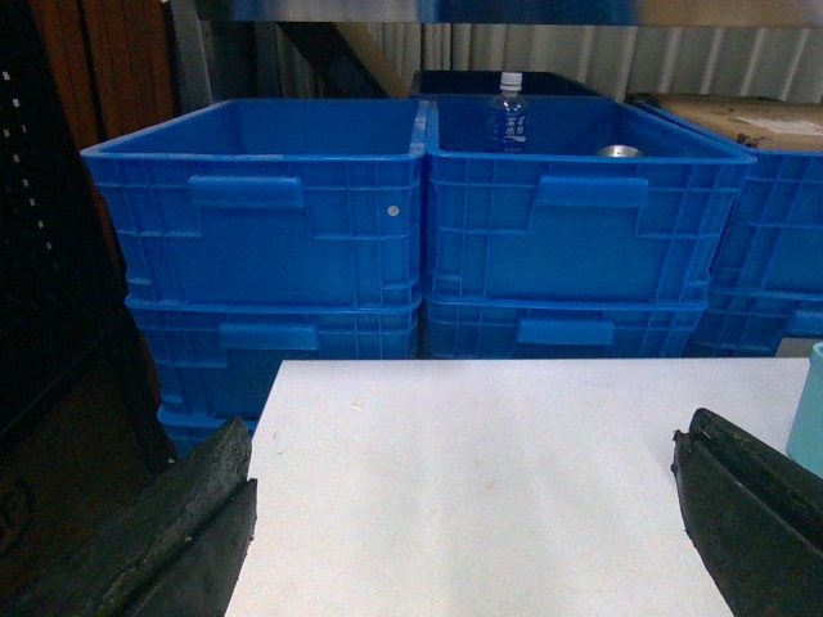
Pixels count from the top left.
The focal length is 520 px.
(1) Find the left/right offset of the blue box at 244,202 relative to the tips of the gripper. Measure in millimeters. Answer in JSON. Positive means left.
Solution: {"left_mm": 163}
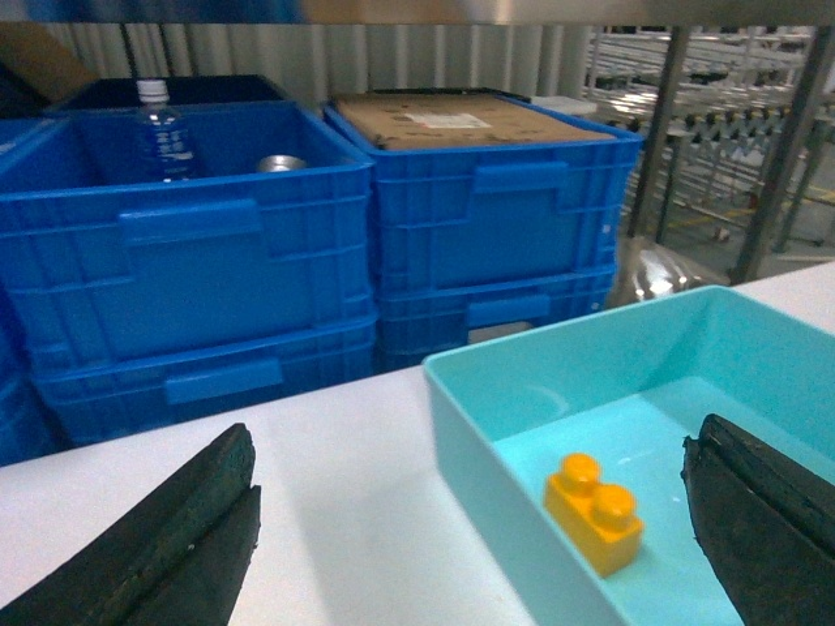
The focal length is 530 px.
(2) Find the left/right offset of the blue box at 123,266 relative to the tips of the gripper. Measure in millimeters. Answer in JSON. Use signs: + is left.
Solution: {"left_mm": 253}
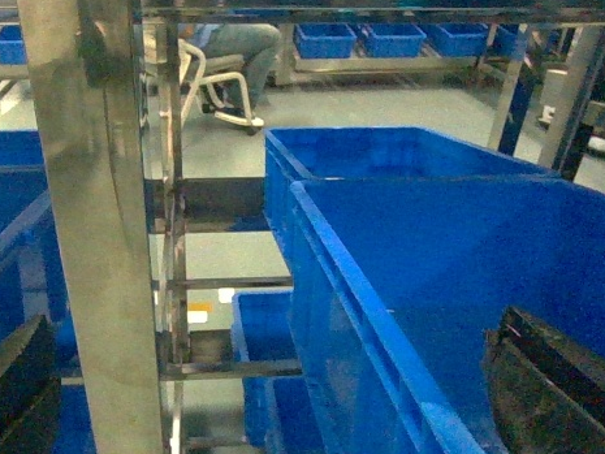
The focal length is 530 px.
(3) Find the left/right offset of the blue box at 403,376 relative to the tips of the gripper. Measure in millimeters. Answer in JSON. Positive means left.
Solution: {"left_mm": -80}
